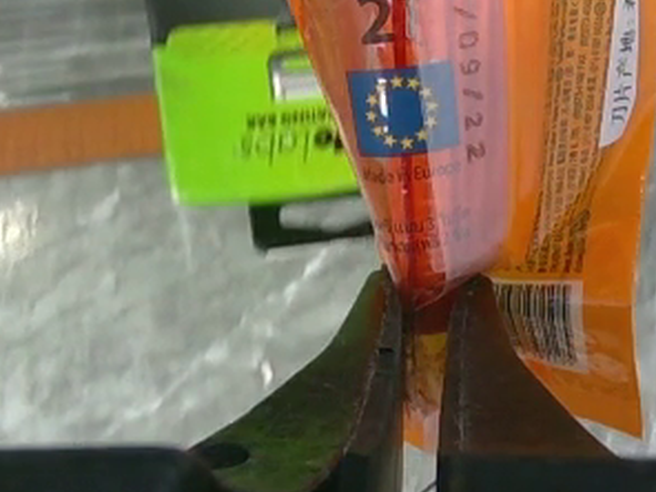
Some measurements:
camera distance difference the spot at (586,298) vs the spot at (355,435) ... 58 millimetres.
the spot at (167,313) observed depth ... 332 millimetres.
real distance the spot at (196,65) to the spot at (167,313) ... 112 millimetres.
estimated depth of the spot at (209,45) ... 252 millimetres.
the spot at (196,65) distance from viewpoint ... 252 millimetres.
the spot at (125,83) distance from lens ... 324 millimetres.
the spot at (38,178) z-depth ... 326 millimetres.
